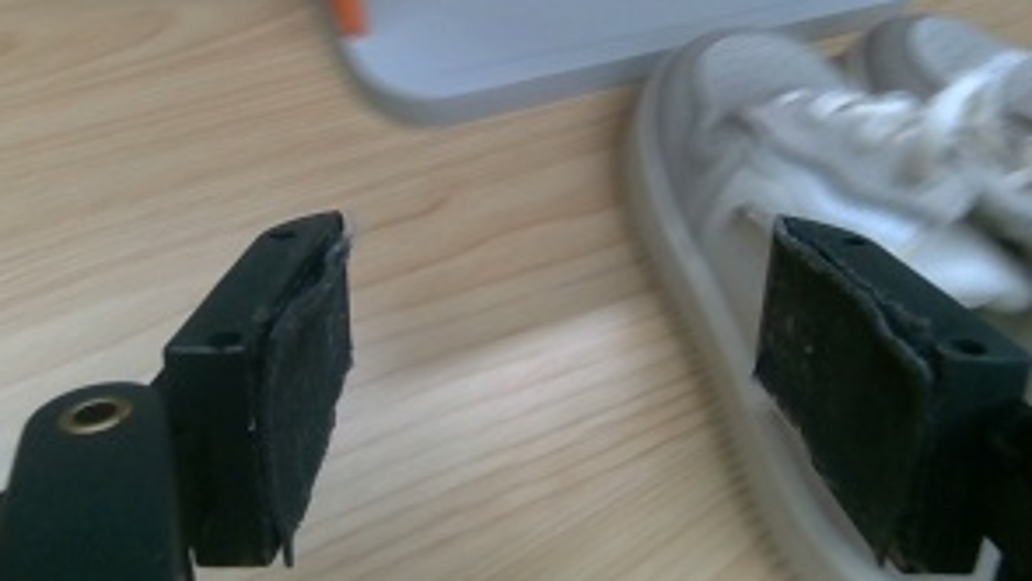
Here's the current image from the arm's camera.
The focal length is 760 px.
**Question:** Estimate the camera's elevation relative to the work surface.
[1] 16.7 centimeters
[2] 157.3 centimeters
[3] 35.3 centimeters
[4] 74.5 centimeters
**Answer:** [1] 16.7 centimeters

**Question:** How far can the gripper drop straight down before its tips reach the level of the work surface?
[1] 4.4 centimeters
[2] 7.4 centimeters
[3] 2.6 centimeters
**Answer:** [2] 7.4 centimeters

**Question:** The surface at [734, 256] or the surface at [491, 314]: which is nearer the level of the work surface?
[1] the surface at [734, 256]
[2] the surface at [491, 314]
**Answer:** [2] the surface at [491, 314]

